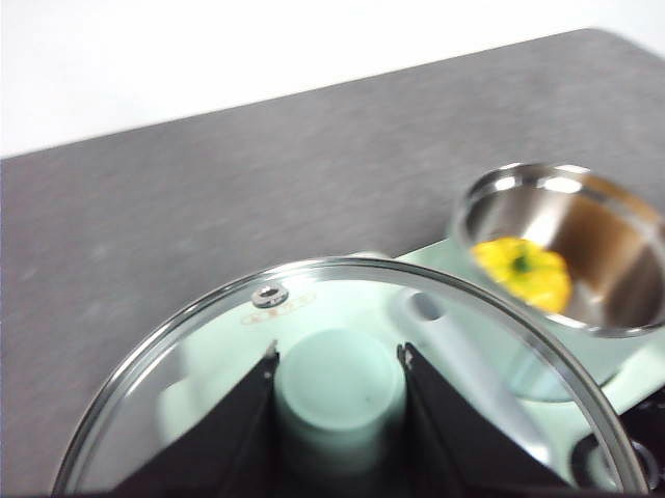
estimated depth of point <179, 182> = 550 mm.
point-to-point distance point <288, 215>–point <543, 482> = 473 mm.
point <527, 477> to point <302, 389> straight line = 46 mm.
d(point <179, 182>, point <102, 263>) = 134 mm.
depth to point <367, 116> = 673 mm.
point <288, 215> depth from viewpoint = 526 mm.
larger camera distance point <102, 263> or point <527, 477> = Point <102, 263>.
